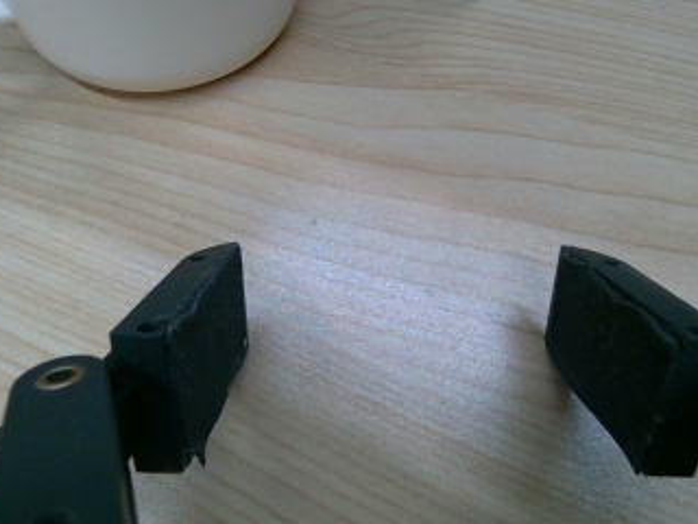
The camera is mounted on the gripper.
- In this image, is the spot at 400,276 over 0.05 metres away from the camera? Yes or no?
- yes
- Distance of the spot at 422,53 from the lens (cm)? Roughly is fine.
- approx. 15 centimetres
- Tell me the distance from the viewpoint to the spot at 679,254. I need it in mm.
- approx. 117 millimetres
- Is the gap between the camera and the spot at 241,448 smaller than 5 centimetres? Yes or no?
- no
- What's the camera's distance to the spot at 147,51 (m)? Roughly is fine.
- approx. 0.13 metres
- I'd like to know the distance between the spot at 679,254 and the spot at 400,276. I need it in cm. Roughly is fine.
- approx. 7 centimetres
